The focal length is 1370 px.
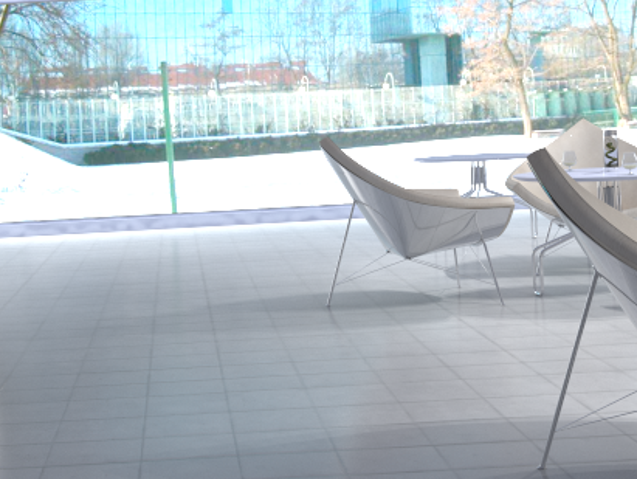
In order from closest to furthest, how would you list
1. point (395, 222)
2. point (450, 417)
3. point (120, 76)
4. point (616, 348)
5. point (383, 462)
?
point (383, 462) < point (450, 417) < point (616, 348) < point (395, 222) < point (120, 76)

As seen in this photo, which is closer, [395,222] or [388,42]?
[395,222]

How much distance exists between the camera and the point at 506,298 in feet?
20.5

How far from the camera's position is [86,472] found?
11.3 ft

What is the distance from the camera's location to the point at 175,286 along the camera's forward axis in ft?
23.7

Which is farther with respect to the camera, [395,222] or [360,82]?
[360,82]

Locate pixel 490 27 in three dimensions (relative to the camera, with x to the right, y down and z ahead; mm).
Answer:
(1579, -1965, 12833)

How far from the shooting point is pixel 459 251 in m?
8.29

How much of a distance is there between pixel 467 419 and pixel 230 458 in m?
0.73

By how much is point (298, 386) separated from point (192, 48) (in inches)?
334

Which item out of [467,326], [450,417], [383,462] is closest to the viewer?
[383,462]

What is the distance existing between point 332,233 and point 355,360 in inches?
201

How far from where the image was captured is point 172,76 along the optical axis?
41.2 ft

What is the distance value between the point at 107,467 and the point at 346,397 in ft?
3.21

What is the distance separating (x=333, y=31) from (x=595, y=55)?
2432 mm

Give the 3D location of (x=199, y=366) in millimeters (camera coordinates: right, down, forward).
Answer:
(-422, 447, 4852)

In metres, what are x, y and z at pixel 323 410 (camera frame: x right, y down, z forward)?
(0.01, 0.50, 4.08)

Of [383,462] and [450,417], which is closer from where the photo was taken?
[383,462]

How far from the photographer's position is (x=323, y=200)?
12.8m

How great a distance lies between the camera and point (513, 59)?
12879mm

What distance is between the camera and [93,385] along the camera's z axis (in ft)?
15.0

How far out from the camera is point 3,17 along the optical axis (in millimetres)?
12349

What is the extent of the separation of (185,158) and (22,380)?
8.03m
